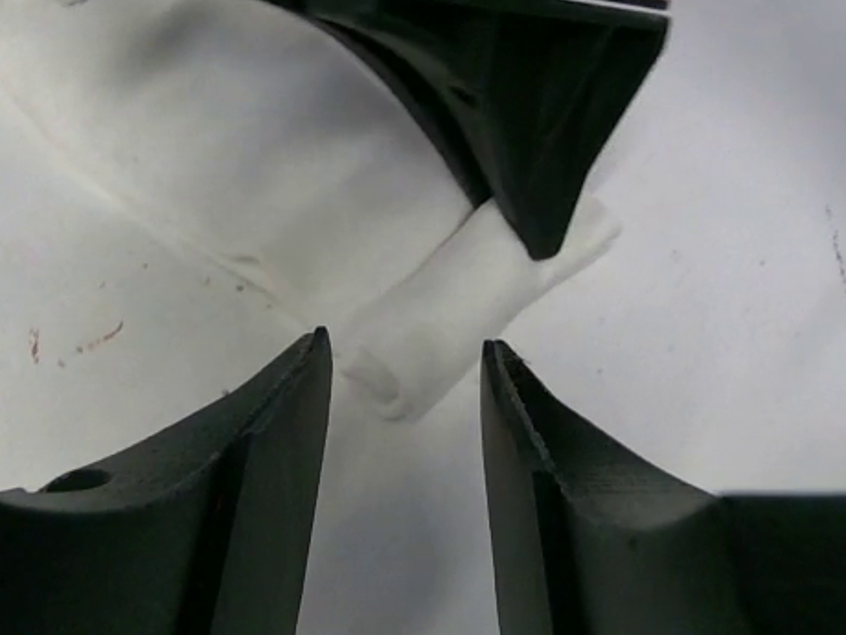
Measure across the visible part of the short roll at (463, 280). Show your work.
Physical span ≈ 3.2 cm
Endpoints: (436, 251), (505, 327)
Apparent span = √((505 - 436)² + (327 - 251)²) = 103 px
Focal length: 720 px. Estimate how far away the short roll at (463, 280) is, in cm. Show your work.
Depth = focal length · physical span / apparent span = 720 · 3.2 / 103 = 22.4 cm
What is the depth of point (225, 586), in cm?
7.7
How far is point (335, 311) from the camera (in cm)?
21.7
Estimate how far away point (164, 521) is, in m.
0.060
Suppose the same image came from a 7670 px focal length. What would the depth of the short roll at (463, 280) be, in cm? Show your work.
Depth = focal length · physical span / apparent span = 7670 · 3.2 / 103 = 238.3 cm
